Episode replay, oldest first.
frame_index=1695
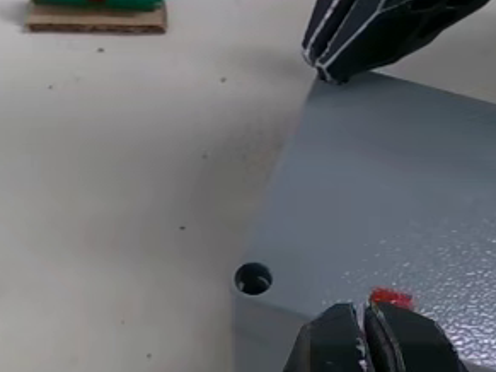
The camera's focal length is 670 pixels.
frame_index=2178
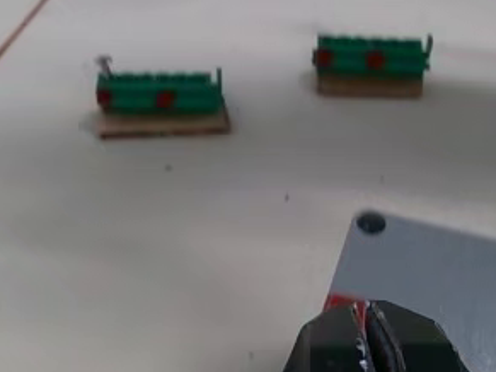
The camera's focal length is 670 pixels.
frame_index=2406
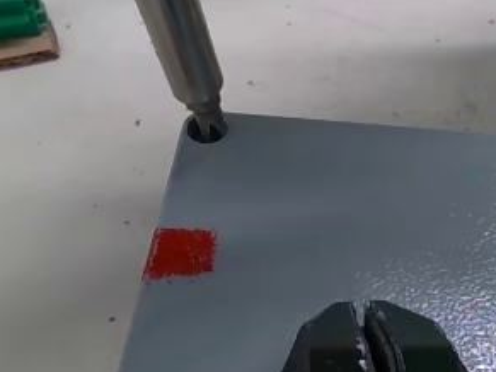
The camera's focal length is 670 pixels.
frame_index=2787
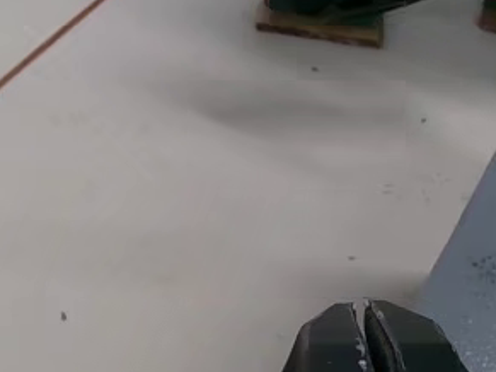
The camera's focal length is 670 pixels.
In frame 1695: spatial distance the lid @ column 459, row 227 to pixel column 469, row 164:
1.5 cm
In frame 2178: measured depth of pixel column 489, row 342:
13.1 cm
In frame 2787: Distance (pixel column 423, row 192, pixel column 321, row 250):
4.2 cm
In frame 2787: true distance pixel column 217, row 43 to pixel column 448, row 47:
9.0 cm
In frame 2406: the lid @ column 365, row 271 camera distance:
10.7 cm
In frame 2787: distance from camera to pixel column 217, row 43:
26.7 cm
